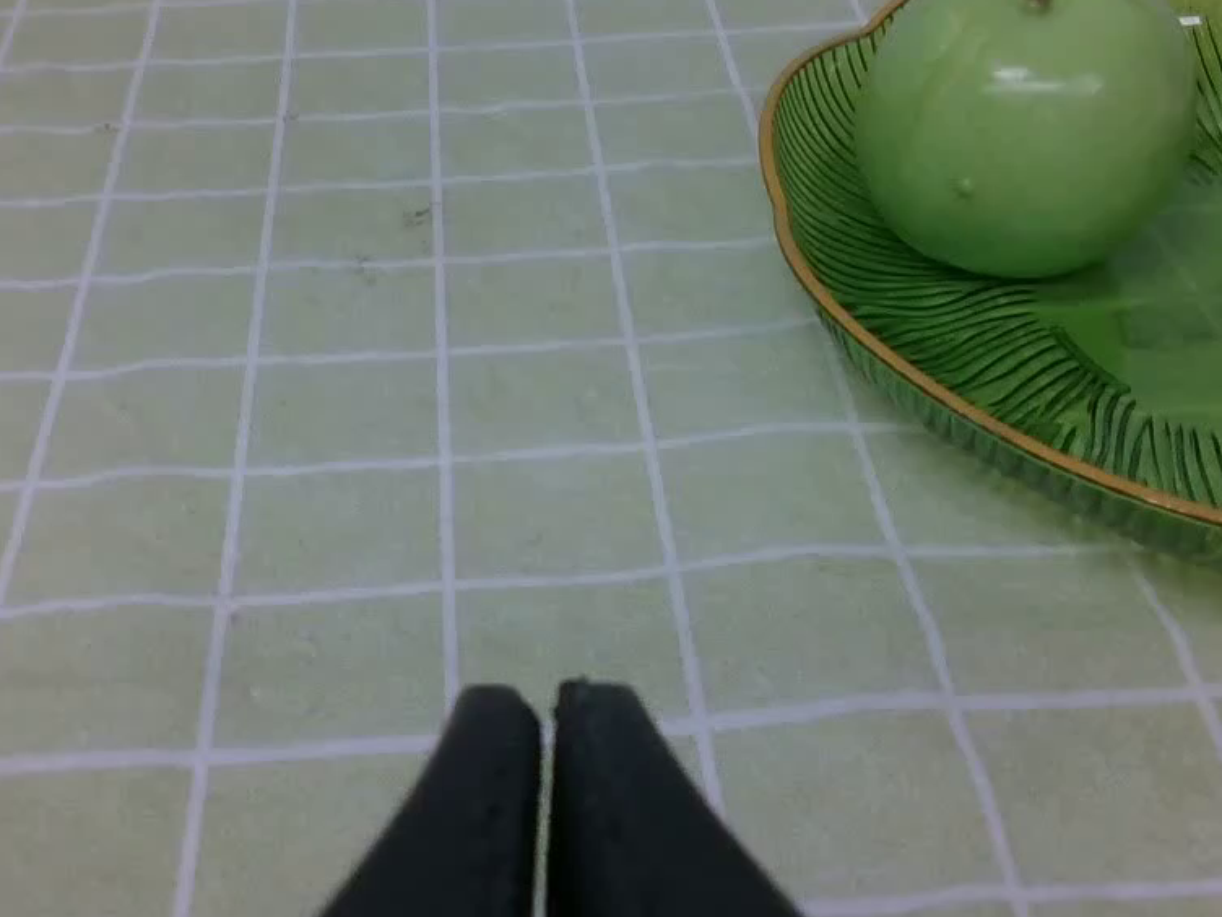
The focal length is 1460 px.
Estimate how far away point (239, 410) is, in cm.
35.8
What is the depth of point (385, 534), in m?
0.326
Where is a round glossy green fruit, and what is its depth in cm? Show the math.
Location: (1019, 117)
Edge pixels: (860, 104), (1193, 116)
Span in the image = √((1193 − 860)² + (116 − 104)²) = 333 px
True span ≈ 7.6 cm
Distance = focal length × true span / span in the image = 1460 × 7.6 / 333 = 33.3 cm
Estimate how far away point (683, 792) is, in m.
0.096
